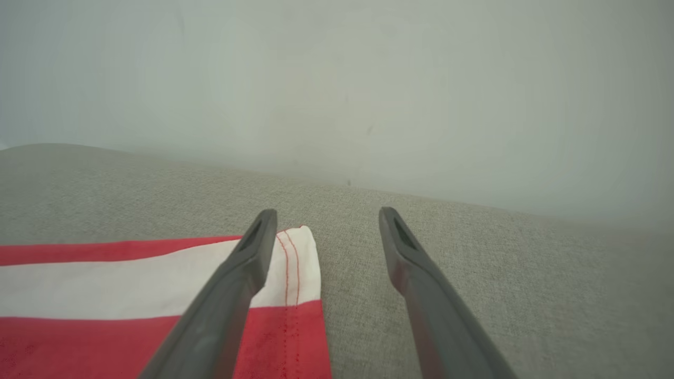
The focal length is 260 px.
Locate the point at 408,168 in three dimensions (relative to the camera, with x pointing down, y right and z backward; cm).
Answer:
(-5.6, 9.8, -36.0)

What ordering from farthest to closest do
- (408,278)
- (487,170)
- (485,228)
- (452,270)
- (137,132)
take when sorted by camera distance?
(137,132)
(487,170)
(485,228)
(452,270)
(408,278)

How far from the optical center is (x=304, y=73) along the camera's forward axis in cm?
33.3

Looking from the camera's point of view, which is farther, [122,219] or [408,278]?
[122,219]

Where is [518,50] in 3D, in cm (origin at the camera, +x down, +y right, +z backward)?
(-16.1, 18.3, -25.3)

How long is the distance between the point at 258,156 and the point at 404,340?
1.259 ft

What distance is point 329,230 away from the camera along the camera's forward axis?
17.8cm

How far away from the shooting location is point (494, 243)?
6.46 inches

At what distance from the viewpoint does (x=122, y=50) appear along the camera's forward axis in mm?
394

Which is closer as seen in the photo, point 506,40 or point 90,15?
point 506,40

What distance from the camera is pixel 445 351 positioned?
58mm

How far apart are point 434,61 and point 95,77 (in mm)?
573

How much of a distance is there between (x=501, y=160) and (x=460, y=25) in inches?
6.31

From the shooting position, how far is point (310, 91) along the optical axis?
1.125 feet

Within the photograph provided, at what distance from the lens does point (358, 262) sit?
0.495ft

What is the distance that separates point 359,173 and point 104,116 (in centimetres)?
52.0

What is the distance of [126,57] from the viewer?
39.9 cm

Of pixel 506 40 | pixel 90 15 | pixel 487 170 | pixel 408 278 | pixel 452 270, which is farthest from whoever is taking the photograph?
pixel 90 15

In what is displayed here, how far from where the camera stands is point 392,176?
0.374 metres

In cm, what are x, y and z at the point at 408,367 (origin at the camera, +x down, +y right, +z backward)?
(6.5, 2.9, -10.4)

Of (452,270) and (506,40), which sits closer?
(452,270)

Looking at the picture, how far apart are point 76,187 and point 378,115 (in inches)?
12.99

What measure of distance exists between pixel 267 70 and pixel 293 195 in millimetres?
222
